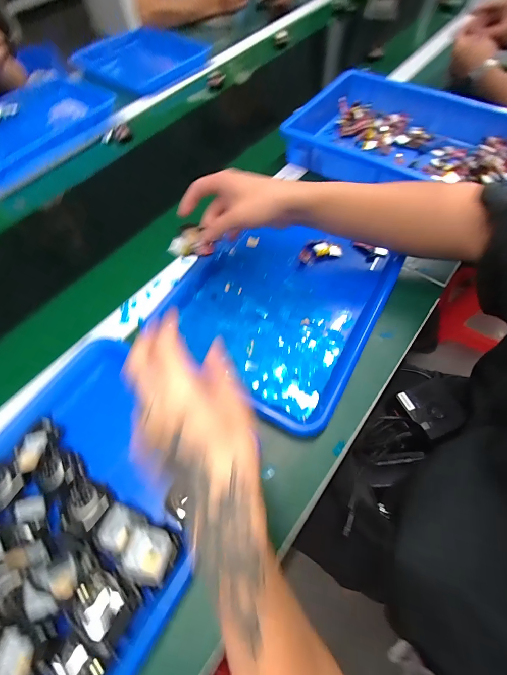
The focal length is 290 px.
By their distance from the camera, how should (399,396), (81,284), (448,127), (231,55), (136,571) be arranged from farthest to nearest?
(231,55), (448,127), (81,284), (399,396), (136,571)

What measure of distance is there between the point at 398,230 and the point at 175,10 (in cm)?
101.6

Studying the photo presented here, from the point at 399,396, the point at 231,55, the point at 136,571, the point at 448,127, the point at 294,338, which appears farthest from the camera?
the point at 231,55

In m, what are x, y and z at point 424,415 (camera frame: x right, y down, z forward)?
(0.235, 0.107, 0.402)

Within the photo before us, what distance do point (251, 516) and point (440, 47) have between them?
3.500 ft

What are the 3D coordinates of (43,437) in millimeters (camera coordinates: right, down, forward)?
(-228, 109, 318)

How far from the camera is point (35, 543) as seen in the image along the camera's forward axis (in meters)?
0.27

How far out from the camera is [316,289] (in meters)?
0.41

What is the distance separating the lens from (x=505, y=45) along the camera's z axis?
0.59m

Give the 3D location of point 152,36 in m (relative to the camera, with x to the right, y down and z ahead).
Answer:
(-0.257, -0.764, 0.742)

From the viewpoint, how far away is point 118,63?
2.805 feet

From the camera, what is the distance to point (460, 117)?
50.8 centimetres

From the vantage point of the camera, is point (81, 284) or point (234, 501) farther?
point (81, 284)

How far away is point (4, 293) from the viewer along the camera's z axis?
2.685 ft

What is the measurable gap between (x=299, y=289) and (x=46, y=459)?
1.165 feet

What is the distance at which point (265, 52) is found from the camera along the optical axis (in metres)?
0.81

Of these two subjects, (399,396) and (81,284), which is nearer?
(399,396)

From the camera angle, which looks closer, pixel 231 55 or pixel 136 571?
pixel 136 571

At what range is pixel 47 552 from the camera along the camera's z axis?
26.5 cm

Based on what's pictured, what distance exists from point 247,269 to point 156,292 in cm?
13.5

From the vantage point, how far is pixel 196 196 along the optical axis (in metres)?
0.36

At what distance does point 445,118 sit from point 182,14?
0.83m

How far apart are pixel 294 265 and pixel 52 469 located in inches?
14.78
